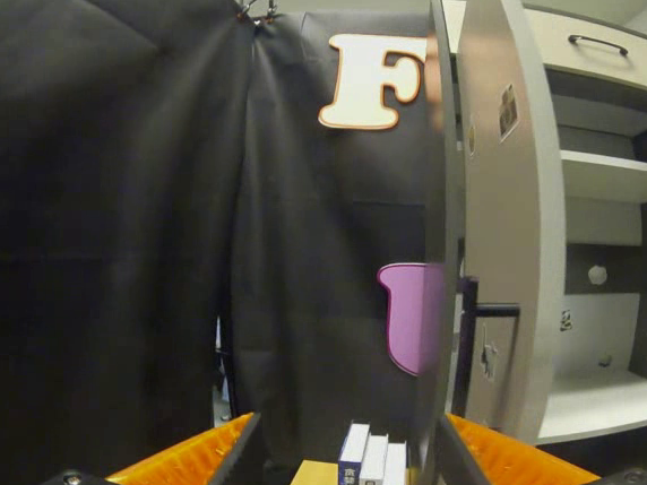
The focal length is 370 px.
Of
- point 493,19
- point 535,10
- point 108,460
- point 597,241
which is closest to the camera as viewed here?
point 493,19

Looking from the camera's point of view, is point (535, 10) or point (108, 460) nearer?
point (108, 460)

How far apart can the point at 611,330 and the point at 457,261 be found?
531 mm

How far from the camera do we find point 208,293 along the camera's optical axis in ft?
2.111

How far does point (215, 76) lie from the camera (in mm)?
642

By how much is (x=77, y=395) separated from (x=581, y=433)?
679 millimetres

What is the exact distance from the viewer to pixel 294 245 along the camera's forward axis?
77.5 centimetres

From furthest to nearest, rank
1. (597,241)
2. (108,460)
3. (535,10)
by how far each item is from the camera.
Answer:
(597,241) > (535,10) > (108,460)

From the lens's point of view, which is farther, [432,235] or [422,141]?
[422,141]

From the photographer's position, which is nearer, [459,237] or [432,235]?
[459,237]

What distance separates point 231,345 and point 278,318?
0.406 feet

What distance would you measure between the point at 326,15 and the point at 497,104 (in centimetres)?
81.7

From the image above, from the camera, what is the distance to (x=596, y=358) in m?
0.571

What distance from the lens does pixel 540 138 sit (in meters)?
0.157

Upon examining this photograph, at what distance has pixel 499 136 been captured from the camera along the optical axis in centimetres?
22.9

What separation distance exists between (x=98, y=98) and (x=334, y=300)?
0.620m

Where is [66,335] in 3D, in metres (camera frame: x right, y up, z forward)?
(-0.305, -0.117, 0.333)

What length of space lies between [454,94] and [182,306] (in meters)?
0.549

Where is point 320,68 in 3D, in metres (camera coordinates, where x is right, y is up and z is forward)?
(-0.014, 0.474, 0.774)

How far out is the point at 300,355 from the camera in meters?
0.769

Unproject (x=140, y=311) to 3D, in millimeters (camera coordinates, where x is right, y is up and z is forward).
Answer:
(-263, -108, 461)

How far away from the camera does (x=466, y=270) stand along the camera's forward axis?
365 mm

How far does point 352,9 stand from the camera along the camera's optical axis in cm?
79.7
